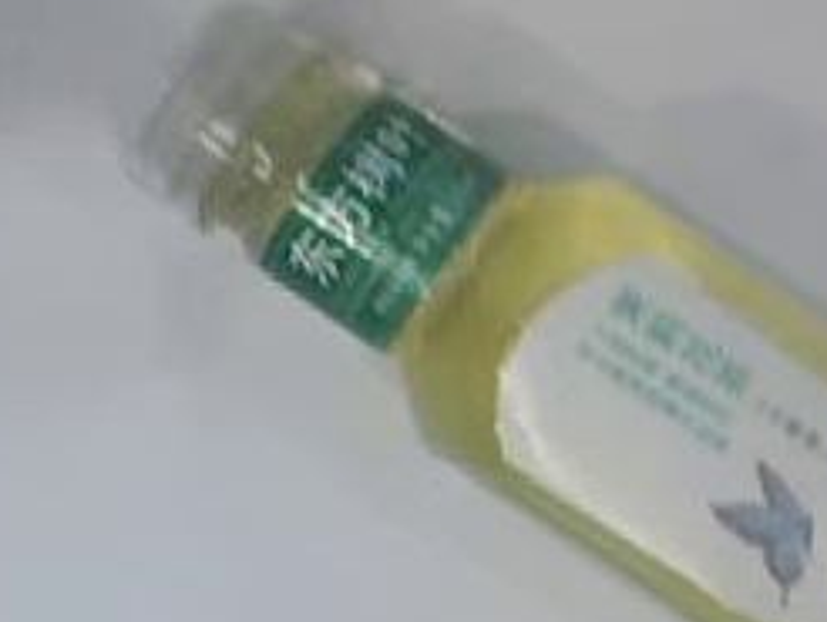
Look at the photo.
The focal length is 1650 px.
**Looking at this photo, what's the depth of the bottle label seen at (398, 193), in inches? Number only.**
11.4

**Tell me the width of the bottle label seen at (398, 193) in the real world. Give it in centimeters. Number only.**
2.7

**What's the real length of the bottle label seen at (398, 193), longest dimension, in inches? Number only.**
1.5

